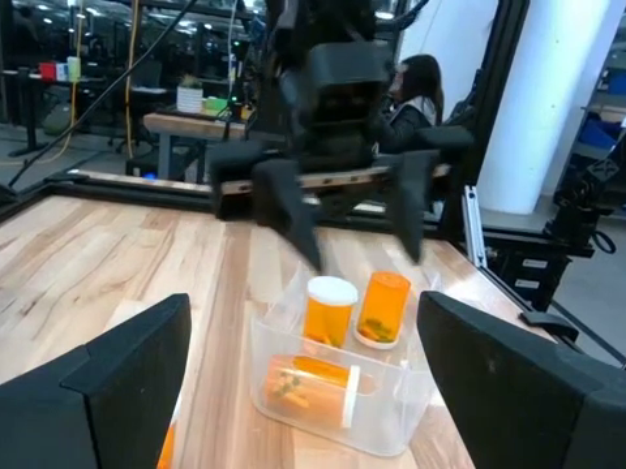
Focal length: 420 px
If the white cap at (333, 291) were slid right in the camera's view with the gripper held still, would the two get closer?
no
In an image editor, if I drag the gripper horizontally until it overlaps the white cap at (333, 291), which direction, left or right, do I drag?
right
